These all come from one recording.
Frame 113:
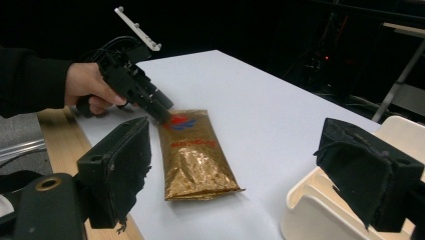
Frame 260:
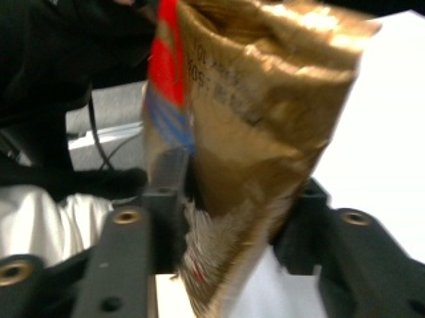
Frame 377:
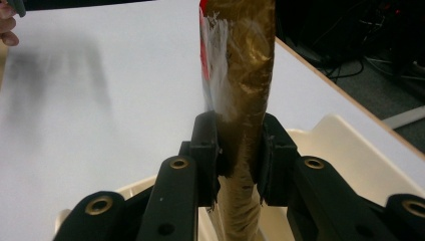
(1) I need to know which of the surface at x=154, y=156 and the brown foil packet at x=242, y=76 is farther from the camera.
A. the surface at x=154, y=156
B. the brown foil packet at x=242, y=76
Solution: A
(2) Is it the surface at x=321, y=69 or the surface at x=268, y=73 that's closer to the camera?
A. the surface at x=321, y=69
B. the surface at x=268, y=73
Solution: B
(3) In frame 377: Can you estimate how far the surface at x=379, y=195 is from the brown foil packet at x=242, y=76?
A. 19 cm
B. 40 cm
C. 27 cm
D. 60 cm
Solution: A
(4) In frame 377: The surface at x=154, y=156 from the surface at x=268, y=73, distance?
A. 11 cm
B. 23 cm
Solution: B
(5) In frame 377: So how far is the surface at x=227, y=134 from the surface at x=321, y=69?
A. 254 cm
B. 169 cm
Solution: B
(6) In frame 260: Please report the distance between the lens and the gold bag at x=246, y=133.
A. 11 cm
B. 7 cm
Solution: B
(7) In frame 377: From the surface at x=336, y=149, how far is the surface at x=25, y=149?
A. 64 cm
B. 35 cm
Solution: B
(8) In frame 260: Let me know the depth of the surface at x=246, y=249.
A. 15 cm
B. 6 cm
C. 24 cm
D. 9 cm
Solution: D
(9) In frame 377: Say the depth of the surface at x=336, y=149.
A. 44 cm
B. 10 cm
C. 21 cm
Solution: C
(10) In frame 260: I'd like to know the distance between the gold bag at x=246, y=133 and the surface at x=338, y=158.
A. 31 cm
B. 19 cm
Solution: A
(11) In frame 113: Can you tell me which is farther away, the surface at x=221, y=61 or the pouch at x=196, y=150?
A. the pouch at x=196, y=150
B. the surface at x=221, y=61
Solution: B
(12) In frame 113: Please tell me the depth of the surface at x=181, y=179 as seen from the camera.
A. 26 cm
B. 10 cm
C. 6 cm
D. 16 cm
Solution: A
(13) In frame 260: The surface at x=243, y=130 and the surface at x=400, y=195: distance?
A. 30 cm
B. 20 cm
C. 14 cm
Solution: A
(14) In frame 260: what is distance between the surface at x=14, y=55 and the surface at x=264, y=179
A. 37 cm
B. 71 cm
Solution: A
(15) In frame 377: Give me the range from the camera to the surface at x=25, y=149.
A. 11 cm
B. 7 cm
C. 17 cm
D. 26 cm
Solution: D
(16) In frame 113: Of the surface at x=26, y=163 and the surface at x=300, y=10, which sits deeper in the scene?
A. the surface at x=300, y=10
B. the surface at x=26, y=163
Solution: A
